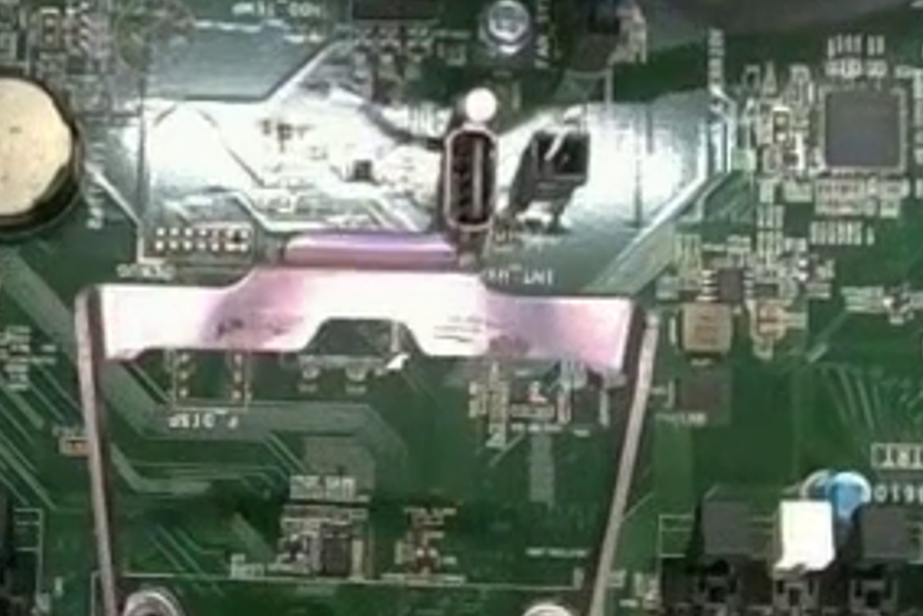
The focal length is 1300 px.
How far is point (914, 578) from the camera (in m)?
0.172
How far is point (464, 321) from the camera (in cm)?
18.2
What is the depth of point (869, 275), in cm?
18.3
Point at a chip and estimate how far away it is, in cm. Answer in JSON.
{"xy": [865, 118], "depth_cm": 18.5}
